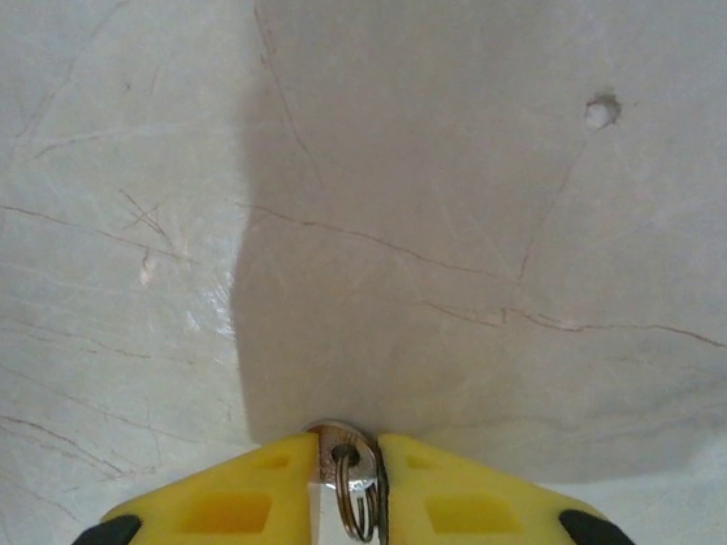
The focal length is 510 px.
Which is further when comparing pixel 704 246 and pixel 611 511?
pixel 611 511

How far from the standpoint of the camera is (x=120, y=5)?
61mm

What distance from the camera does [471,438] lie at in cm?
9.0

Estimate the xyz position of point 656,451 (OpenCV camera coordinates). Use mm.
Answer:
(49, 30, 88)

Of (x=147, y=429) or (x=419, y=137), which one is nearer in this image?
(x=419, y=137)

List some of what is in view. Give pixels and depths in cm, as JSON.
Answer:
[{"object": "key", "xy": [340, 448], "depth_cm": 9.1}, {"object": "counter", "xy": [476, 213], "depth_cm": 7.0}, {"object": "pale desk", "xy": [86, 150], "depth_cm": 7.0}]

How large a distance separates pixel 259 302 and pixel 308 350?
0.012 meters

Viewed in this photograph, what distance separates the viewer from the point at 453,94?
0.063m

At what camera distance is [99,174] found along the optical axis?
0.072 meters

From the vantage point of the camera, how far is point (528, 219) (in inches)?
2.76

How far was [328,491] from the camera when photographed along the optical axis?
9.9 centimetres

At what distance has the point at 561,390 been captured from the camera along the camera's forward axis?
0.273 feet

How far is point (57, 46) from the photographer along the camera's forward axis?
0.064 metres

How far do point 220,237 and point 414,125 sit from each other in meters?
0.032

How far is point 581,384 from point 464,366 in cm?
1.9

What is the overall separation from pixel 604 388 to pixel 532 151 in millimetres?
41

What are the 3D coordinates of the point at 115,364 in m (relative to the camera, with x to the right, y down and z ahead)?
(-0.044, 0.017, 0.089)

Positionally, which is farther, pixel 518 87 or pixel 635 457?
pixel 635 457
